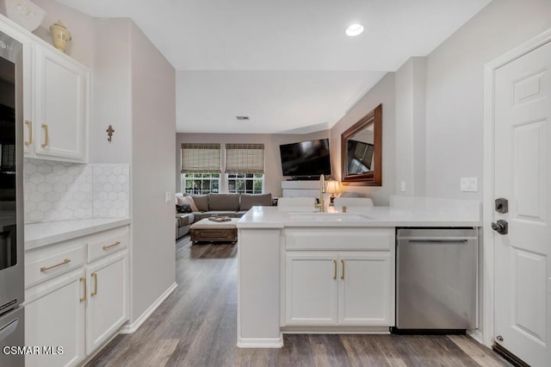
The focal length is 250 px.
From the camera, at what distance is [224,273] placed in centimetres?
323

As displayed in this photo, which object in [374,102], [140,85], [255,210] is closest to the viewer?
[140,85]

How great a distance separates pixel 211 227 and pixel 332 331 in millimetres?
3207

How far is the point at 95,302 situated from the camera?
1.62 m

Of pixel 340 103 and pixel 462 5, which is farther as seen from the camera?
pixel 340 103

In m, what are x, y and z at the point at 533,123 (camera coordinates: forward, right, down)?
(1.50, 1.55, -0.36)

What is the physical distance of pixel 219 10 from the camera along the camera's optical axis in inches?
73.7

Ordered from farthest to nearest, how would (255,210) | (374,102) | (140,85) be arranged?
1. (374,102)
2. (255,210)
3. (140,85)

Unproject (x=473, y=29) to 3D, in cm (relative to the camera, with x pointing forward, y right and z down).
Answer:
(192, 153, -118)

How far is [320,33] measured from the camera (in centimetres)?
214

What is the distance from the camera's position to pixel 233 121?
5.73 metres

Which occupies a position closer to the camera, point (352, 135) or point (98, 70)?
point (98, 70)

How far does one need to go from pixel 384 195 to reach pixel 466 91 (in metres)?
1.51

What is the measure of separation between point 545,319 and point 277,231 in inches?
65.3

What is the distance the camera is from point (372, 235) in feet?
6.05

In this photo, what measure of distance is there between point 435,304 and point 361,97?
313cm

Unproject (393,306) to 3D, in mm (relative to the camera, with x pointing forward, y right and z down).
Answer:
(1855, 881, 913)

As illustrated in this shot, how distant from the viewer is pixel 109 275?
5.77ft

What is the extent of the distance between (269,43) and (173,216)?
207cm

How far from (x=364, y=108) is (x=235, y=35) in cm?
245

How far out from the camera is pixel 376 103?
11.3 ft

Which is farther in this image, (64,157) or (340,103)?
(340,103)

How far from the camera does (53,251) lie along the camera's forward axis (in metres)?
1.34
